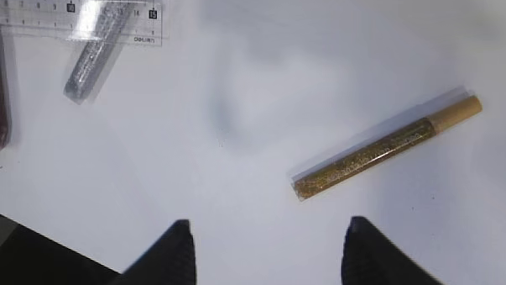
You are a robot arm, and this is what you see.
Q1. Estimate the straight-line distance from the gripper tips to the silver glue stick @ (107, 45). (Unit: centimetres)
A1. Estimated at 19.5 centimetres.

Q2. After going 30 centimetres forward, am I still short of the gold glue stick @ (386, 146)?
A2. no

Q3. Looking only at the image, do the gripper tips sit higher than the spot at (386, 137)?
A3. No.

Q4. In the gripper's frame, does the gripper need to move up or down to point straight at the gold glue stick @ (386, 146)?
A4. Go down.

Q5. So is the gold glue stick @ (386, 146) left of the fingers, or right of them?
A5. The answer is right.

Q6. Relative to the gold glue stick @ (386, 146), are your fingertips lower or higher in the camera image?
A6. In the camera image, the fingertips appear lower than the gold glue stick @ (386, 146).

